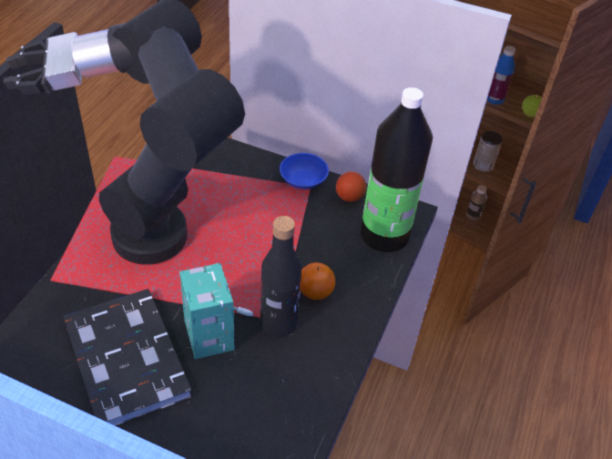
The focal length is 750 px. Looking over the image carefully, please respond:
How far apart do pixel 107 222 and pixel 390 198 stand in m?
0.504

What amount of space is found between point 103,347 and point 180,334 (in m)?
0.122

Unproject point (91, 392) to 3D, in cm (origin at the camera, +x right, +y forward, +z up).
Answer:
(-31.1, 108.2, -23.6)

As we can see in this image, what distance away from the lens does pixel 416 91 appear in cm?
113.6

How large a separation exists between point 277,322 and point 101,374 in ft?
0.899

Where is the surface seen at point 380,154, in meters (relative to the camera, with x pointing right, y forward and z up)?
(0.117, 1.190, 0.118)

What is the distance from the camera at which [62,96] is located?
5.200 ft

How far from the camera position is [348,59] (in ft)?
5.194

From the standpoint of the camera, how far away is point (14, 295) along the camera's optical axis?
5.450 ft

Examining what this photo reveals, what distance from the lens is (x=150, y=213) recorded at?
119.4cm

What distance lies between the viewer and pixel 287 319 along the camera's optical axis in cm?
116.1

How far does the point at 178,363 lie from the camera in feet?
3.684

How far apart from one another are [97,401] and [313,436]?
0.314m

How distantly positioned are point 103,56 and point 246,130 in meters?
0.666

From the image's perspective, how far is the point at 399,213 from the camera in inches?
49.57

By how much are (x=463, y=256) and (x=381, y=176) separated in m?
1.433

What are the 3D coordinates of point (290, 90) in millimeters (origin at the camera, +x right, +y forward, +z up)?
(-34, 1702, 314)

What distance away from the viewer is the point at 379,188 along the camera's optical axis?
123.2 centimetres
